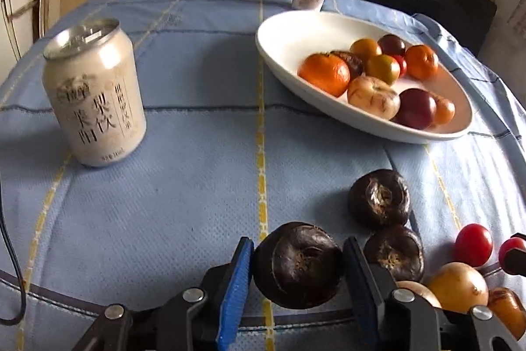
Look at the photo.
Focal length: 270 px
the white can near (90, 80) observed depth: 4 inches
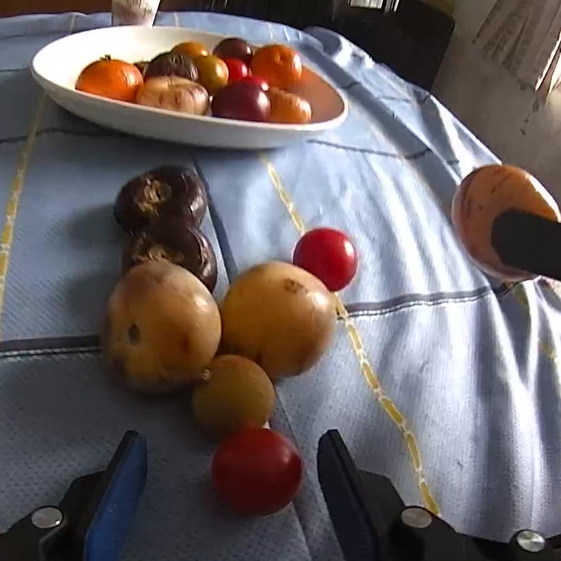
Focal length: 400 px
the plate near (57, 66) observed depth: 10 inches
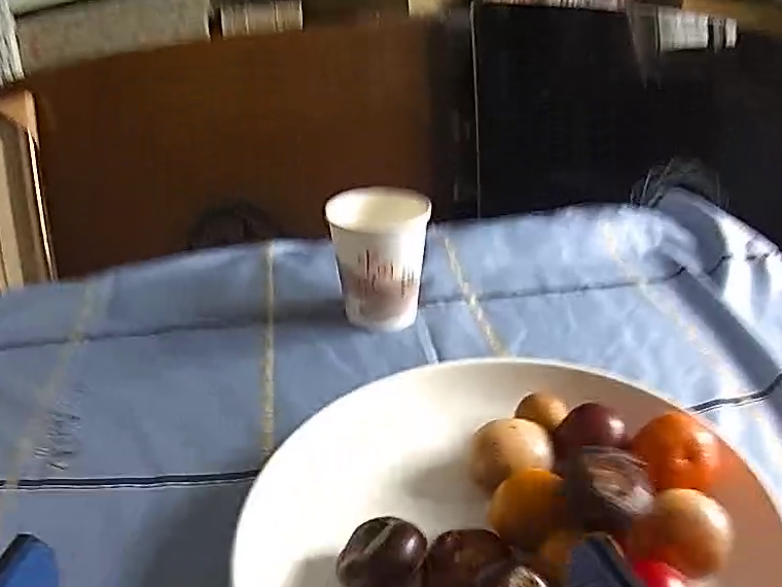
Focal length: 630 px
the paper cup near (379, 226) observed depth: 16 inches
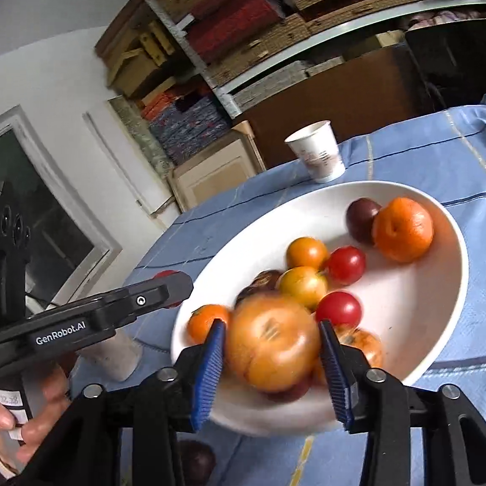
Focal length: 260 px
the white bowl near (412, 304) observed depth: 6 inches
